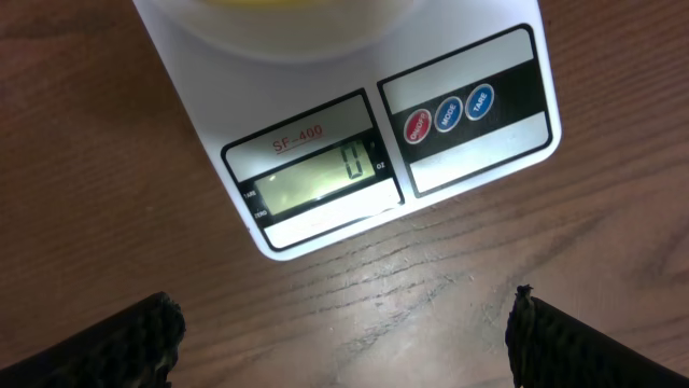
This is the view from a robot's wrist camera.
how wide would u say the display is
~0.018 meters
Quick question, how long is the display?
~0.051 meters
